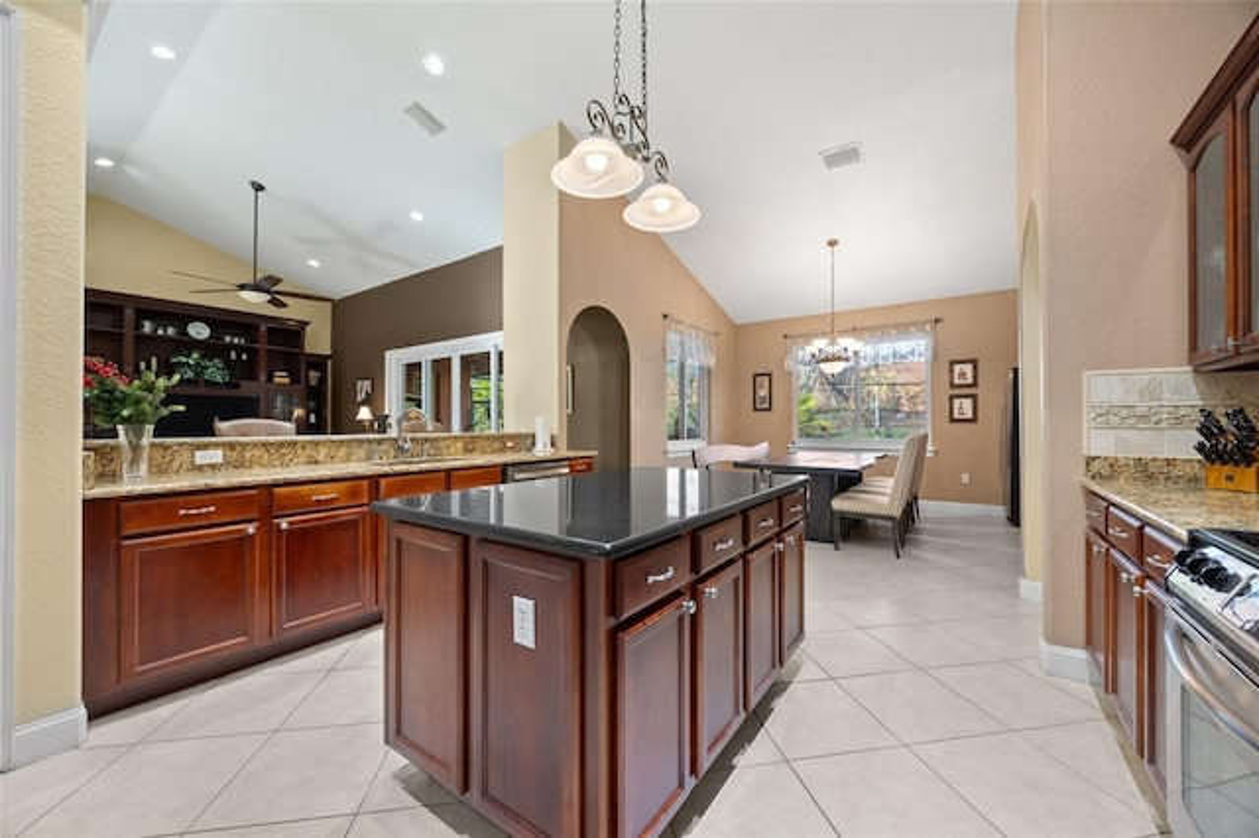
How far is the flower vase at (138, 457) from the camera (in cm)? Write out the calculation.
Endpoints: (135, 424), (135, 483)
Real size ≈ 25.0 cm
Size in the image = 483 - 424 = 59 px
Focal length ≈ 530 px
Depth = focal length · real size / size in the image = 530 · 25.0 / 59 = 224.6 cm
